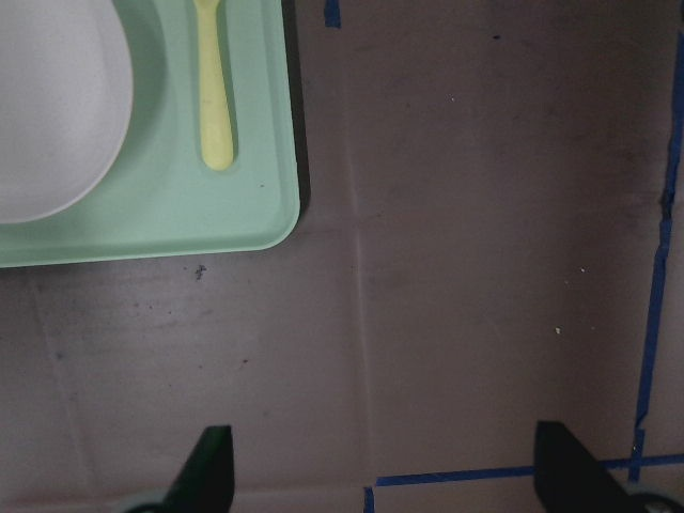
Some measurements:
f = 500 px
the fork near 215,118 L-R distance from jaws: 10.0 centimeters to the left
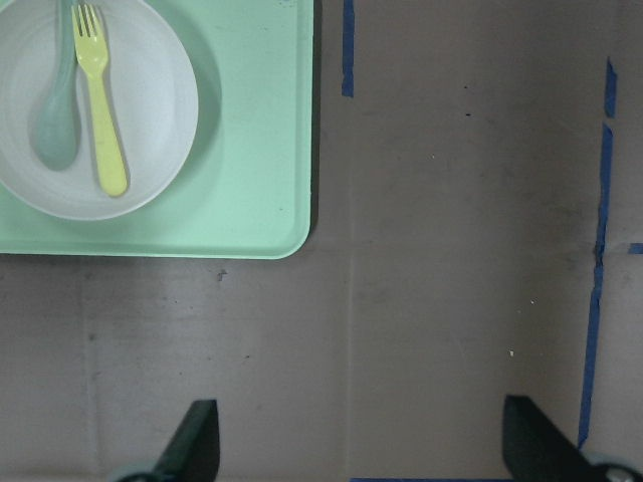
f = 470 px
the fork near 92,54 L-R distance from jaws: 21.1 centimeters to the left
